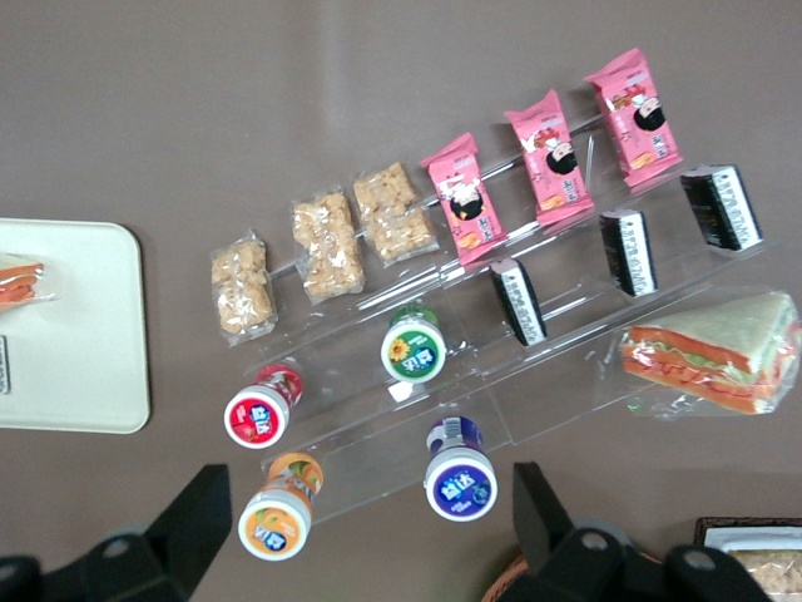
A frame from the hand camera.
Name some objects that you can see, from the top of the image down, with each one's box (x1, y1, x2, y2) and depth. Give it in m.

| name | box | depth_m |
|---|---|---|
| pink snack packet | [585, 48, 682, 187] | 0.467 |
| pink snack packet | [505, 90, 594, 226] | 0.475 |
| clear plastic display stand | [248, 118, 768, 522] | 0.614 |
| pink snack packet | [421, 133, 506, 266] | 0.498 |
| packaged beige snack | [353, 163, 439, 266] | 0.514 |
| packaged beige snack | [293, 189, 365, 304] | 0.526 |
| white tray | [0, 218, 149, 434] | 0.606 |
| packaged beige snack | [211, 232, 277, 346] | 0.533 |
| wrapped sandwich | [0, 253, 44, 312] | 0.561 |
| wrapped sandwich | [622, 292, 801, 414] | 0.328 |
| red and white bottle | [224, 365, 303, 449] | 0.432 |
| orange and white bottle | [238, 453, 323, 561] | 0.379 |

